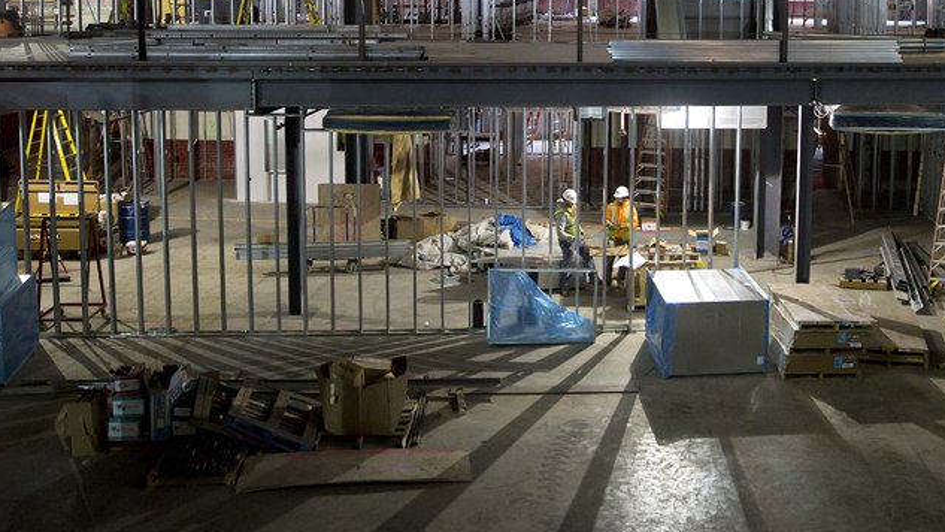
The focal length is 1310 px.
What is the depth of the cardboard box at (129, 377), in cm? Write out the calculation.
Edge pixels: (111, 373), (148, 373)
True size ~ 34.6 cm
Apparent size = 148 - 111 = 37 px
Depth = focal length * true size / apparent size = 1310 * 34.6 / 37 = 1225.0 cm
